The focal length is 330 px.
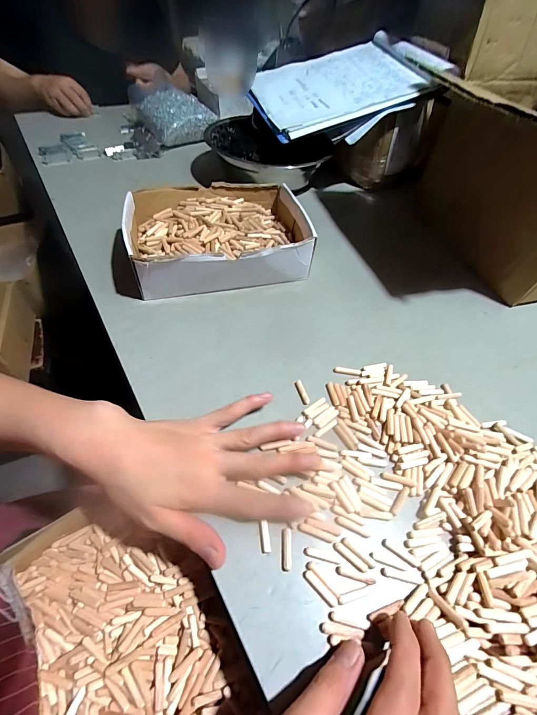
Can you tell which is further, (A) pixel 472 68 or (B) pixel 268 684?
(A) pixel 472 68

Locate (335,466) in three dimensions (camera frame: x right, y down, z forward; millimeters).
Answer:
(63, 102, 305)

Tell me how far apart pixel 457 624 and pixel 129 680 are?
0.835 feet

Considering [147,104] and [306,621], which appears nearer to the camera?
[306,621]

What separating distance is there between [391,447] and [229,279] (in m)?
0.280

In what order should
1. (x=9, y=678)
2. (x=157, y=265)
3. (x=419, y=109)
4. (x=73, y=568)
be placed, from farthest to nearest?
(x=419, y=109) > (x=157, y=265) > (x=73, y=568) > (x=9, y=678)

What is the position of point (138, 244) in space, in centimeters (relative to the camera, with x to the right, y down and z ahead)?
(-18.6, -16.2, 46.6)

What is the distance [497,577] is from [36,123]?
1093mm

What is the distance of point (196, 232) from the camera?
1.515ft

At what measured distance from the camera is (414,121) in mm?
592

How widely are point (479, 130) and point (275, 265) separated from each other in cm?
39.5

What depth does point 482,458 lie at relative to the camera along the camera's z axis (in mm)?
307

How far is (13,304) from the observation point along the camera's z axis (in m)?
0.684

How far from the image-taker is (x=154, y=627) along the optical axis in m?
0.275

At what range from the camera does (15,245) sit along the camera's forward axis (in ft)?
2.895

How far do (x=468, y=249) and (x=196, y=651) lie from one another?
0.625 metres

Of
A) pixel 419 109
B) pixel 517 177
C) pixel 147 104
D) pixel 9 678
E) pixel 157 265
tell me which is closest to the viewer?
pixel 9 678

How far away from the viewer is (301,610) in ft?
0.794

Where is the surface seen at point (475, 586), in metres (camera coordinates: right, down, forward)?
(0.160, 0.178, 0.252)

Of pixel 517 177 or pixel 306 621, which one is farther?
pixel 517 177

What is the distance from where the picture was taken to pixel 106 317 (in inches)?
15.83

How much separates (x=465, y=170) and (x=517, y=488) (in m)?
0.493

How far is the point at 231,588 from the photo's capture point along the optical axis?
0.811 ft
